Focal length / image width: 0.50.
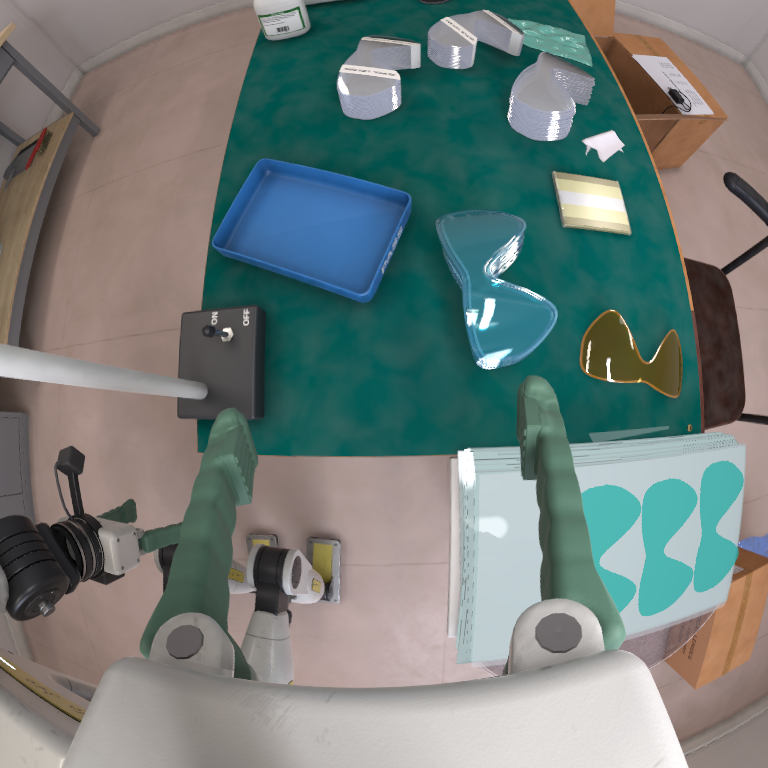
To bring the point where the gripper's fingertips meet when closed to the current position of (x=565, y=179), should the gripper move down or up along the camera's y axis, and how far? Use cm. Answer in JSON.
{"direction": "up", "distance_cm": 27.2}

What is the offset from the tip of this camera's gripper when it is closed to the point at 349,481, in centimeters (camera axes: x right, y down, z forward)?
(-10.3, 27.7, 95.3)

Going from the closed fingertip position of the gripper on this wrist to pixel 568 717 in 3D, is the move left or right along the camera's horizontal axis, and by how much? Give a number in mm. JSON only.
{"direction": "right", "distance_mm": 27}

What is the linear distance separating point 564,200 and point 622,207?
85 mm

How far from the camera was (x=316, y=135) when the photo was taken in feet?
1.401

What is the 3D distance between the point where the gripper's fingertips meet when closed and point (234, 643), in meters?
0.118

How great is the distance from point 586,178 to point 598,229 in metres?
0.075

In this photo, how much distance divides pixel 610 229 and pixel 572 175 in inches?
3.31

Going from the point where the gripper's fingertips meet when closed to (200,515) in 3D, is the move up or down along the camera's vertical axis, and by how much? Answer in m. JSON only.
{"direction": "down", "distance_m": 0.023}

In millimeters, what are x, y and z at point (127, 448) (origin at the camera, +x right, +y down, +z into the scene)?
(-956, 241, 1193)

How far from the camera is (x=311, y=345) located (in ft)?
1.317

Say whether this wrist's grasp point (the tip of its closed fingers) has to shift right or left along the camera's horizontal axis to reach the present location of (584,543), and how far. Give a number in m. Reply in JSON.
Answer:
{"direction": "right", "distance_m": 0.050}

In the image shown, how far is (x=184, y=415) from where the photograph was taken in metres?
0.375

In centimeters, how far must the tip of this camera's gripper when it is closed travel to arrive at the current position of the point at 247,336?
25.4

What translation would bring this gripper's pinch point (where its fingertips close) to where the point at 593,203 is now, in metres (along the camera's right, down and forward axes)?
(0.259, -0.241, 0.211)

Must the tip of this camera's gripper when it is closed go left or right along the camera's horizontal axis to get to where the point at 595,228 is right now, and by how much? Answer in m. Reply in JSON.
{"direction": "right", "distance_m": 0.255}

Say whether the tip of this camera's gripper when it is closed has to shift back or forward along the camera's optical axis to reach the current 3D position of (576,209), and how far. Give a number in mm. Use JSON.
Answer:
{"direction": "forward", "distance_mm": 212}

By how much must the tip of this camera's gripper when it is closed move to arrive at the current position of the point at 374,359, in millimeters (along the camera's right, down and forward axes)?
(-9, -44, 220)

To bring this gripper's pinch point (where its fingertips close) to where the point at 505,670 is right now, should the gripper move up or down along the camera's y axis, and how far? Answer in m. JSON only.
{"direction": "down", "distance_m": 0.045}

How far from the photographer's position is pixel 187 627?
0.064 m
